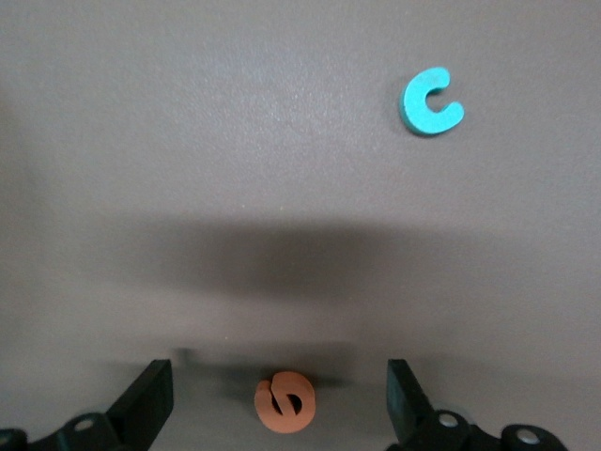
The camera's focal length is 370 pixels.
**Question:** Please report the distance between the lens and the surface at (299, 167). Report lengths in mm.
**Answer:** 152 millimetres

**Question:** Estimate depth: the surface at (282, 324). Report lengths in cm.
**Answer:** 16.0 centimetres

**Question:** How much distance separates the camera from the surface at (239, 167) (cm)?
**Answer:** 15.2 centimetres

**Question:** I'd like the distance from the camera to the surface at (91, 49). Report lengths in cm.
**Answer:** 14.6 centimetres

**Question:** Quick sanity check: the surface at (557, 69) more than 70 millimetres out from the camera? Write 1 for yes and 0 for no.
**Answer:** 1

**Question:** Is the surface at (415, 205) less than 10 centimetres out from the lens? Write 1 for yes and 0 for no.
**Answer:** 0

